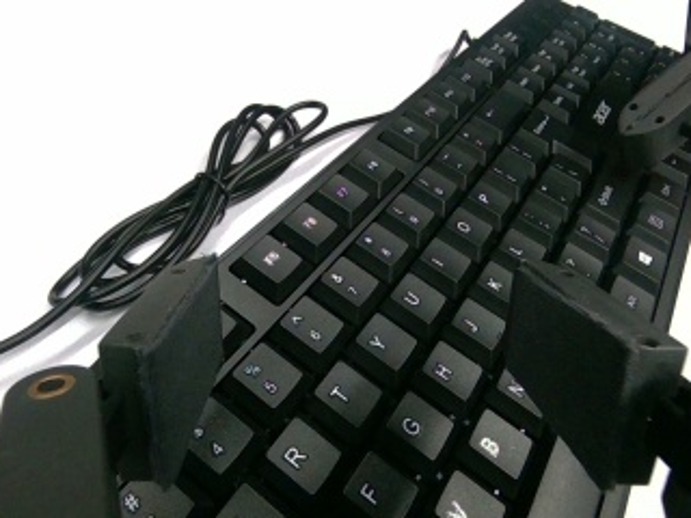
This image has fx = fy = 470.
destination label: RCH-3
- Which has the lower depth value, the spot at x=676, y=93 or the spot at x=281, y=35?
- The spot at x=676, y=93
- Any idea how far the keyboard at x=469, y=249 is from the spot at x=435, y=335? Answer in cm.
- ~3.5 cm
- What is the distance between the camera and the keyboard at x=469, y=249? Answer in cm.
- ~16.2 cm
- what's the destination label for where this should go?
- RCH-3
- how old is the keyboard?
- i can't tell its age from the photo.
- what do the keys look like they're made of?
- they look like they're made of black plastic.
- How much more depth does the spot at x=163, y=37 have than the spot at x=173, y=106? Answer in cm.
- ~3.3 cm
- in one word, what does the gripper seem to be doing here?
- grasping
